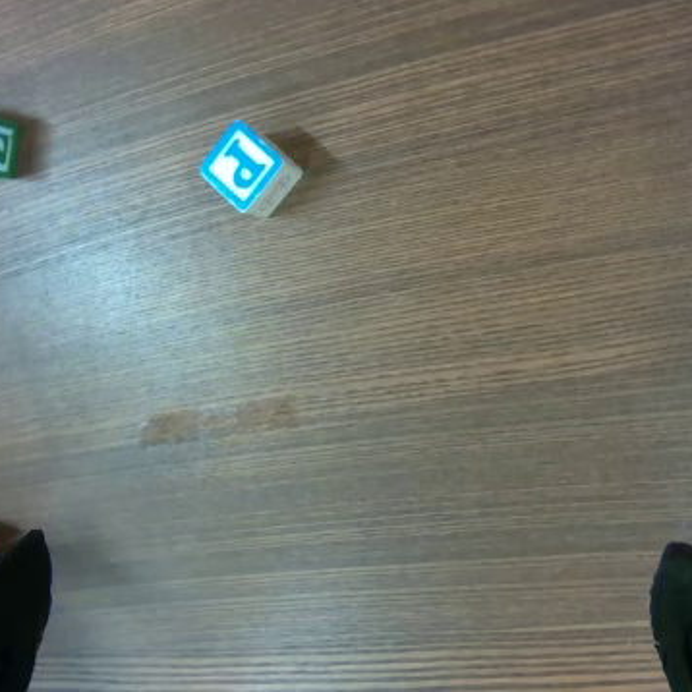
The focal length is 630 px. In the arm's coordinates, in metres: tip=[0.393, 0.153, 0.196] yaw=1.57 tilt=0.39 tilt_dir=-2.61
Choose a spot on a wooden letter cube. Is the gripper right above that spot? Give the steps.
Wooden letter cube: pixel (252, 173)
Where the gripper would land: (442, 377)
Gap right in the image ≈ -0.082 m
Gap up in the image ≈ 0.091 m
Image right, in the arm's axes = (cos(yaw), sin(yaw)) = (cos(1.57), sin(1.57)) = (0.001, 1.000)
Image up, in the arm's axes = (-sin(yaw), cos(yaw)) = (-1.000, 0.001)
Move = gap right × image right + gap up × image up = -0.082 × (0.001, 1.000) + 0.091 × (-1.000, 0.001) = (-0.091, -0.082) m
New position = tip + move = (0.393, 0.153) + (-0.091, -0.082) = (0.302, 0.071) m
Distance to move = √((-0.091)² + (-0.082)²) = 0.122 m
Lined up (within 0.02 m)? 0.122 ≥ 0.02, so no
